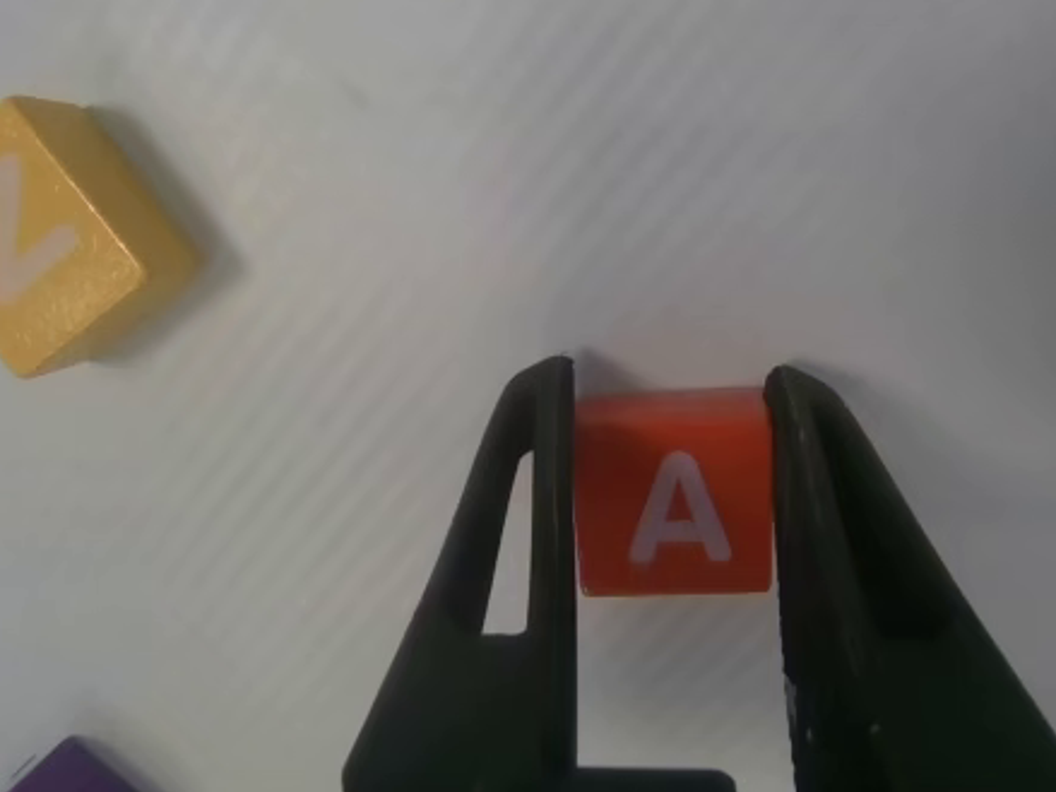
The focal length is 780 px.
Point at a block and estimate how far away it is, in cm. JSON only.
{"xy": [674, 494], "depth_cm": 11.8}
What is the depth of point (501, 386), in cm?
13.0
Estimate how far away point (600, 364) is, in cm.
12.8
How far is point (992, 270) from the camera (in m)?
0.121
